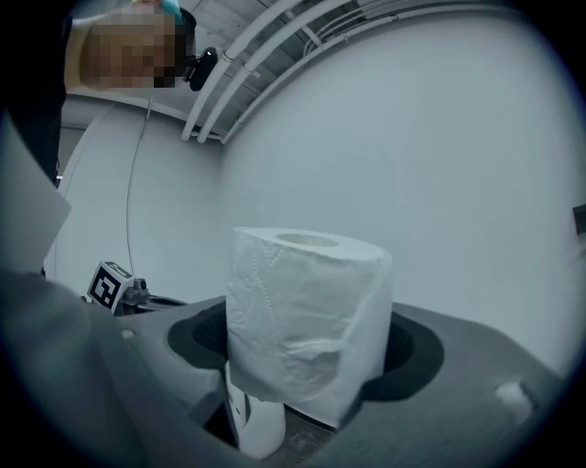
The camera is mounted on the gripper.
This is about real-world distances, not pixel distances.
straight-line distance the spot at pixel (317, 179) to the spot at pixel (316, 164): 0.08 meters.
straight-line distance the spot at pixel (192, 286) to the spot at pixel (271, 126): 1.46 meters.
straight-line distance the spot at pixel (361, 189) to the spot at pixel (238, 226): 0.86 meters.
